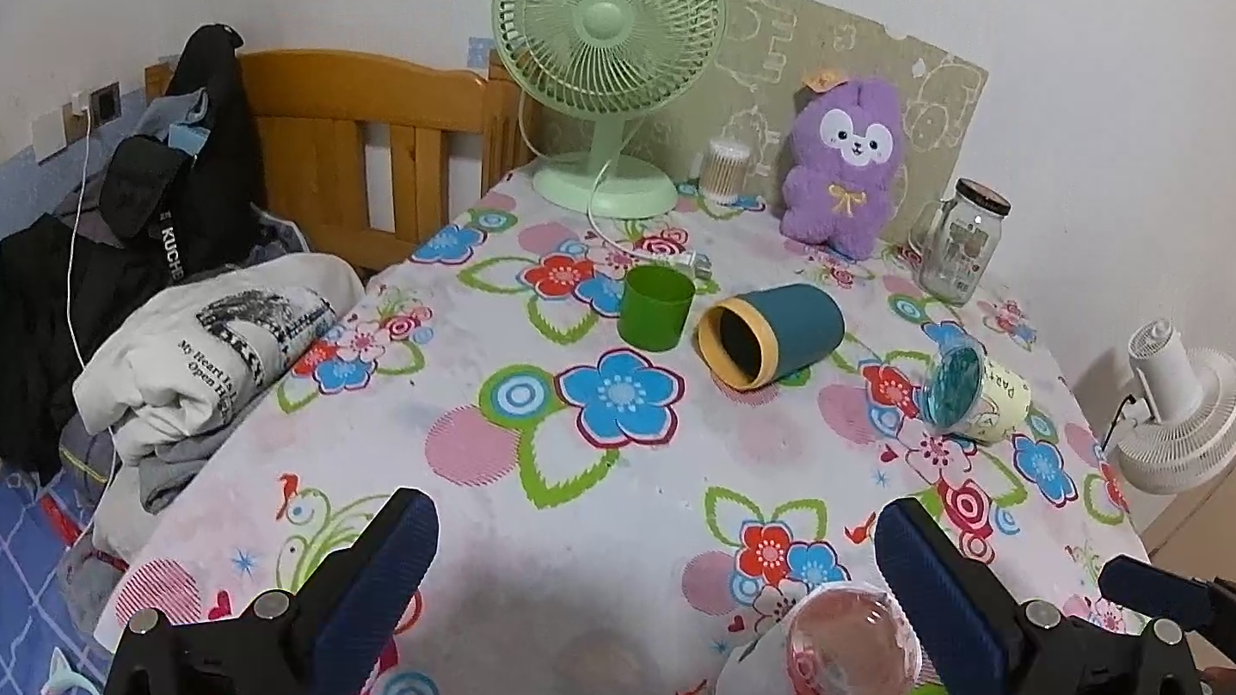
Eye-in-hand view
I'd like the real length of the upright green cup at (655, 308), please. Use cm.
approximately 7.0 centimeters

Judging by the image, how wide do you think the upright green cup at (655, 308) is (cm)?
approximately 4.8 centimeters

How far from the camera would you say the green fan at (605, 48) is (cm)?
approximately 42.0 centimeters

Give an estimate of the distance between the pale yellow cup at (978, 401) and the green fan at (605, 48). Use cm.
approximately 42.4 centimeters

